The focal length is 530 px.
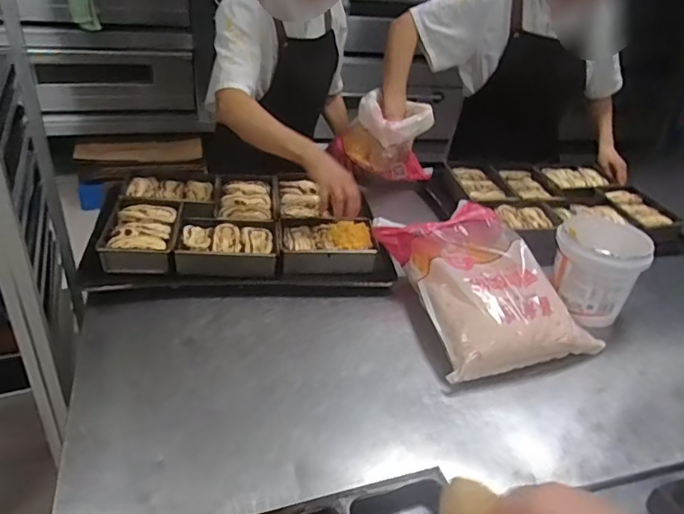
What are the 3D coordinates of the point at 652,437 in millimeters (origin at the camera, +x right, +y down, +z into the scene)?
(473, 274, 806)

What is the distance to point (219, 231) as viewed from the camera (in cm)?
104.3

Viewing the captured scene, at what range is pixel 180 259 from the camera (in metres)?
0.98

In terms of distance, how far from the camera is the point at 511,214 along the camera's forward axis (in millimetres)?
1248

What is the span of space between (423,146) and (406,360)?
4.472 ft

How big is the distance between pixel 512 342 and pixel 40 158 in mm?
1137

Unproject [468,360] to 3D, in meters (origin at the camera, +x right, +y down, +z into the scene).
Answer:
(0.203, 0.165, 0.851)

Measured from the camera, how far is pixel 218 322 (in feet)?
3.03

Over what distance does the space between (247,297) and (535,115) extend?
106.5 cm

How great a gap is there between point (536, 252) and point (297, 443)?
0.73m

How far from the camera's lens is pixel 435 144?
6.694 feet

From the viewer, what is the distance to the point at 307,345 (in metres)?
0.88

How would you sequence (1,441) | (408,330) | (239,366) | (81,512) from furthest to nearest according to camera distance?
(1,441), (408,330), (239,366), (81,512)

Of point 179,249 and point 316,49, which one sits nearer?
point 179,249

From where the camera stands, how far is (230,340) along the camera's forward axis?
2.921 ft

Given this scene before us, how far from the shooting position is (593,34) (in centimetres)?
133.1

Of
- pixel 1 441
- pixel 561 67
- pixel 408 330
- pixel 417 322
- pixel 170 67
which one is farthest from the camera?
pixel 170 67

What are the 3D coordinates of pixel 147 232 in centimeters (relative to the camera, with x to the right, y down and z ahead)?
(-37.2, -4.6, 101.1)

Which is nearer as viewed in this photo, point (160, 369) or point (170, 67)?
point (160, 369)

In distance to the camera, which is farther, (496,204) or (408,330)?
(496,204)

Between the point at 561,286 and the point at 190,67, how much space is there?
2181 millimetres

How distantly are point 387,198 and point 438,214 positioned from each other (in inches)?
6.26

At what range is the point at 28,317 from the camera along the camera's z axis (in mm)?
908
